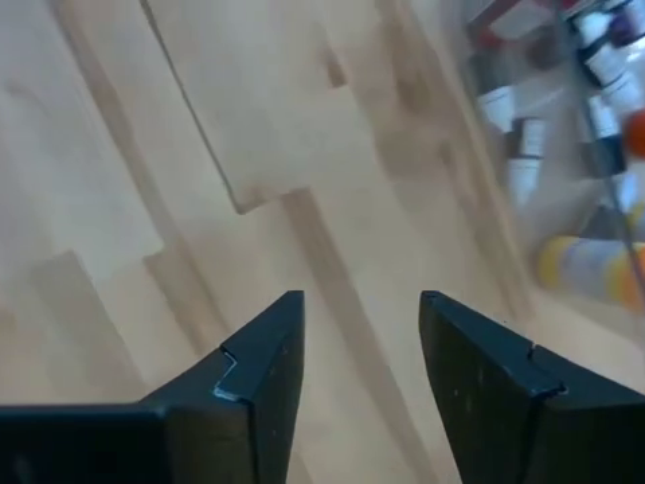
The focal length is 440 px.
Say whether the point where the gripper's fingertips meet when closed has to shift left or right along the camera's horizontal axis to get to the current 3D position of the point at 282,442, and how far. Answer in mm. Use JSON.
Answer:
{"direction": "left", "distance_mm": 19}

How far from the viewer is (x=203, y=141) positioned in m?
0.241

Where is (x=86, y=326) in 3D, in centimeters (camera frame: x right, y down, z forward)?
(-12.8, 4.6, 23.9)

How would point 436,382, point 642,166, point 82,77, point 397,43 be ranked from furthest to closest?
point 642,166
point 397,43
point 82,77
point 436,382

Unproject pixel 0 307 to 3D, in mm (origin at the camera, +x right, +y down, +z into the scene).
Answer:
(-170, 35, 233)

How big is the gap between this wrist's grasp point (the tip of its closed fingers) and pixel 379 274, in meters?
0.153

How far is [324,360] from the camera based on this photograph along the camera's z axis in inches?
10.23

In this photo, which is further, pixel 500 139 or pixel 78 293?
pixel 500 139

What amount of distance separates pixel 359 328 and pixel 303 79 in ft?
0.483

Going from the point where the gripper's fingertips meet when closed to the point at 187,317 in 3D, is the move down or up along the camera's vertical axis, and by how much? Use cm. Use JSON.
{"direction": "down", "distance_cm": 2.4}

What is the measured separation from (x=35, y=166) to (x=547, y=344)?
32.0 cm

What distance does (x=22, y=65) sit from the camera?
0.227 m

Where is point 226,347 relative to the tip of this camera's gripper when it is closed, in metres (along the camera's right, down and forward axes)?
(-0.029, 0.000, -0.034)

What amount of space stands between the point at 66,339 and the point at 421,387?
0.675 ft

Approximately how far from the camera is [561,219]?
275 millimetres

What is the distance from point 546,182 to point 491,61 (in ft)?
0.269

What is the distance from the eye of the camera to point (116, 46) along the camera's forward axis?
0.761 ft

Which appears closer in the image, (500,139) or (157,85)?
(157,85)

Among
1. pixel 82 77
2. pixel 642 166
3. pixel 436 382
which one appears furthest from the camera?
pixel 642 166

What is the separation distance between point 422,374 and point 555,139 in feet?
0.552

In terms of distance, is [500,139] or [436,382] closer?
[436,382]

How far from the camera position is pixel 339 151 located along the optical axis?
252 mm

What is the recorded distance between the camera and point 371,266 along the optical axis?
260 millimetres

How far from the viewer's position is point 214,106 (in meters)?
0.241

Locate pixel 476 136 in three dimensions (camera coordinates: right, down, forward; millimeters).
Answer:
(93, -64, 262)

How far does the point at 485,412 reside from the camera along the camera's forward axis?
0.074m

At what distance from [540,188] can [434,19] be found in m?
0.122
